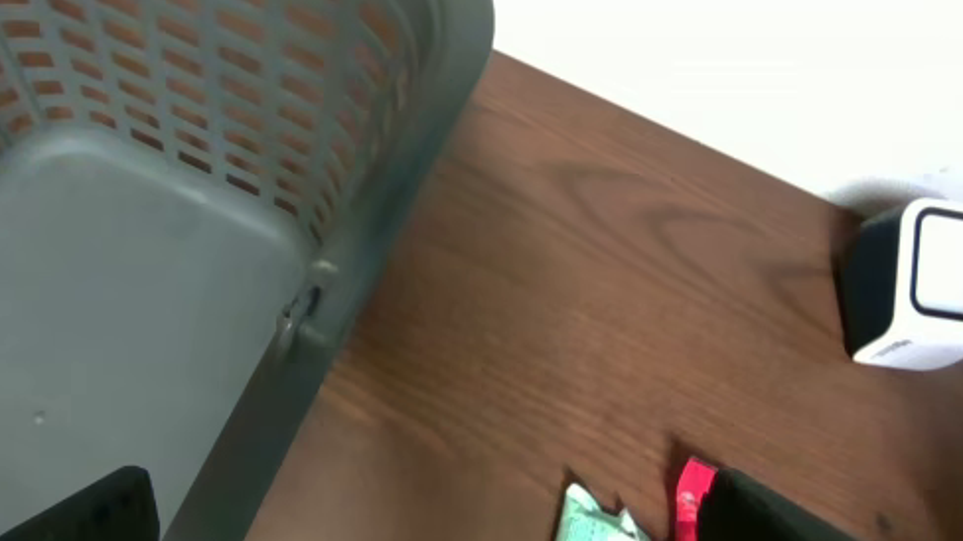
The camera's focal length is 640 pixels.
Looking at the image, how far left or right of the fingertips is the basket at (448,40)? Reply in plain English. Roughly 0.010m right for the basket at (448,40).
My camera shows the basket at (448,40); should I move up or down in this frame to point straight at it? Reply in plain English. Move up in the image.
What distance along the pointing axis separates the jaws from the basket at (448,40)? Reply in plain English. Estimated 0.162m.
